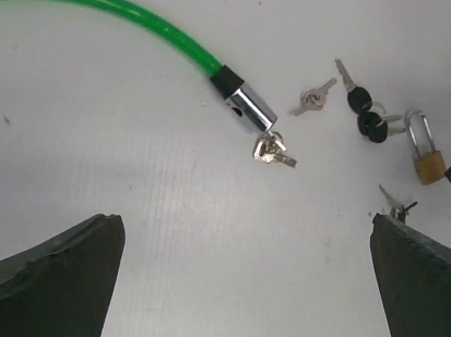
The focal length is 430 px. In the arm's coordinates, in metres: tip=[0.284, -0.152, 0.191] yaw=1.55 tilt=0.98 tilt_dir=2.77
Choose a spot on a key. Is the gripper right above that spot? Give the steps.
Key: pixel (358, 98)
Going straight down, the gripper lands at: (135, 199)
Gap right in the image: about 0.194 m
Gap up in the image: about 0.087 m
Image right, in the arm's axes = (cos(yaw), sin(yaw)) = (cos(1.55), sin(1.55)) = (0.021, 1.000)
Image up, in the arm's axes = (-sin(yaw), cos(yaw)) = (-1.000, 0.021)
Move = gap right * image right + gap up * image up = 0.194 * (0.021, 1.000) + 0.087 * (-1.000, 0.021) = (-0.083, 0.196) m
Target = tip + move = (0.284, -0.152) + (-0.083, 0.196) = (0.201, 0.044) m
Length of the move = sqrt((-0.083)^2 + 0.196^2) = 0.213 m
Lined up (within 0.02 m)? 0.213 >= 0.02, so no
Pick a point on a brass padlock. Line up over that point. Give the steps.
Brass padlock: pixel (429, 166)
Going straight down, the gripper lands at: (135, 199)
Gap right in the image: about 0.276 m
Gap up in the image: about 0.028 m
Image right, in the arm's axes = (cos(yaw), sin(yaw)) = (cos(1.55), sin(1.55)) = (0.021, 1.000)
Image up, in the arm's axes = (-sin(yaw), cos(yaw)) = (-1.000, 0.021)
Move = gap right * image right + gap up * image up = 0.276 * (0.021, 1.000) + 0.028 * (-1.000, 0.021) = (-0.022, 0.277) m
Target = tip + move = (0.284, -0.152) + (-0.022, 0.277) = (0.262, 0.125) m
Length of the move = sqrt((-0.022)^2 + 0.277^2) = 0.278 m
Already lined up (within 0.02 m)? 0.278 >= 0.02, so no
